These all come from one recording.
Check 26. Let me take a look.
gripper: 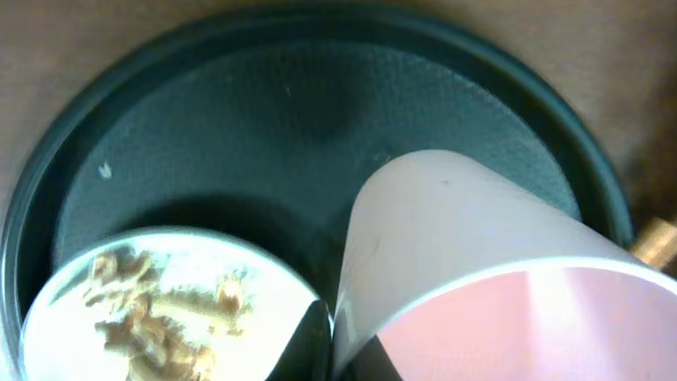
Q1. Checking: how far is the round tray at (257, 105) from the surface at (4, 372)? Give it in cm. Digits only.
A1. 24.5

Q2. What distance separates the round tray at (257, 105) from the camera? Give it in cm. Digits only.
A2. 19.4

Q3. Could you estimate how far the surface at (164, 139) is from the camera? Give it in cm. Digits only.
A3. 19.8

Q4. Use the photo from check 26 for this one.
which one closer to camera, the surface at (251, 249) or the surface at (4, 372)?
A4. surface at (251, 249)

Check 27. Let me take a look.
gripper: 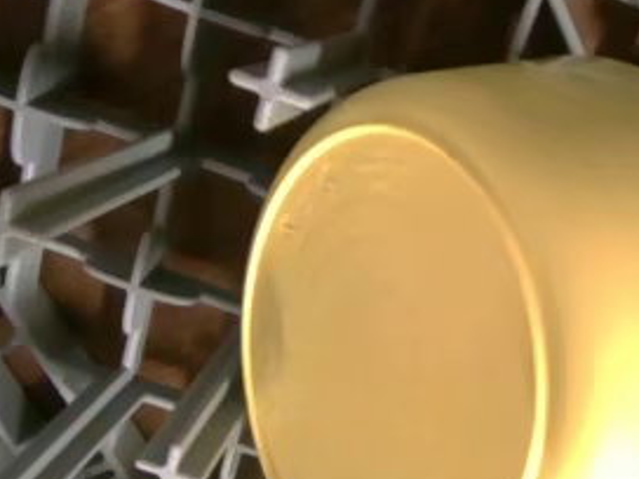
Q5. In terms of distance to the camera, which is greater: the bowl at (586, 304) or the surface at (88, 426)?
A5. surface at (88, 426)

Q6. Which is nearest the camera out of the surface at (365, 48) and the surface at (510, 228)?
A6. surface at (510, 228)

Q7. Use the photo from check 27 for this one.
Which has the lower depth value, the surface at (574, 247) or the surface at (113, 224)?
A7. surface at (574, 247)

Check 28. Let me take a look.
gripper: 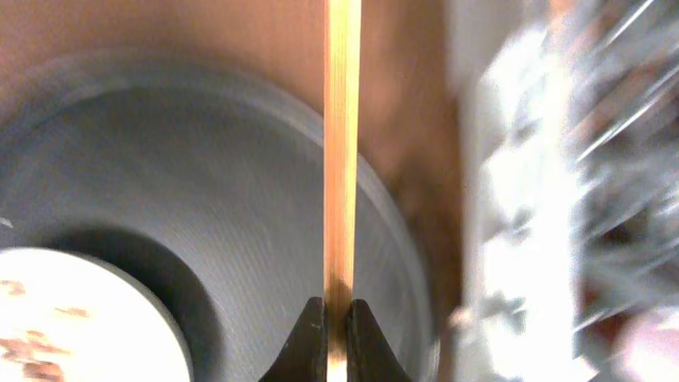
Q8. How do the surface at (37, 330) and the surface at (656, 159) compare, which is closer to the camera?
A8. surface at (656, 159)

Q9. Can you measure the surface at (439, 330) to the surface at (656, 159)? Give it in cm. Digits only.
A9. 15.3

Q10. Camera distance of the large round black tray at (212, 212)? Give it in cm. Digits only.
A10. 22.1

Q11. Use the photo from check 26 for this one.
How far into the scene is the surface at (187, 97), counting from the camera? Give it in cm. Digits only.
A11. 19.1

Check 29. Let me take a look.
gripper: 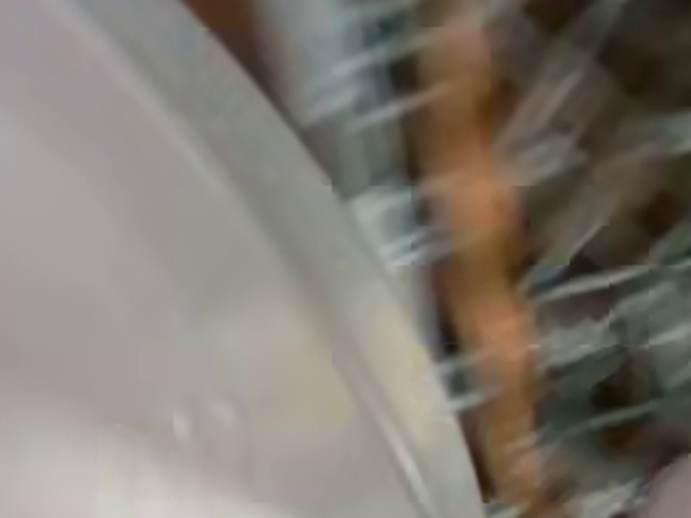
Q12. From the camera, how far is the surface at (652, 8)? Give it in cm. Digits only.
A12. 29.4

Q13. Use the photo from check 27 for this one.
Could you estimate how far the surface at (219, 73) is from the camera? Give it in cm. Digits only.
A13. 21.0

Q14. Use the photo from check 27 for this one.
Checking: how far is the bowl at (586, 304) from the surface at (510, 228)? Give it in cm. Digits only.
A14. 1.5

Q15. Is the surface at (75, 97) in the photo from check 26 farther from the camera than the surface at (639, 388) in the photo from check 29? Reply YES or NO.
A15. NO.

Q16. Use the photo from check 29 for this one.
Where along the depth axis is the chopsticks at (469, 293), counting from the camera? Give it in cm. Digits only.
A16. 30.5

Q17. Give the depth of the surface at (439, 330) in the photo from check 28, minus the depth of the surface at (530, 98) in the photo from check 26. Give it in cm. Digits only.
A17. 2.9

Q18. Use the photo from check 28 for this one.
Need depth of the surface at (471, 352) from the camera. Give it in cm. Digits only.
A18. 21.6

